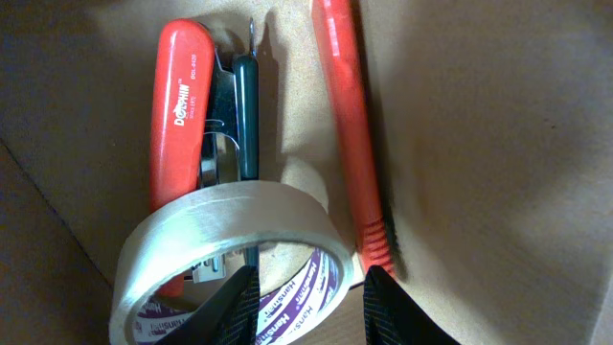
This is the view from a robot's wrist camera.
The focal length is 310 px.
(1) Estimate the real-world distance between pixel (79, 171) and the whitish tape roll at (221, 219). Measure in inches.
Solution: 2.7
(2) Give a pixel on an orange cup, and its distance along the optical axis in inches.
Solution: Not in frame.
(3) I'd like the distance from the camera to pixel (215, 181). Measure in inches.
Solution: 4.5
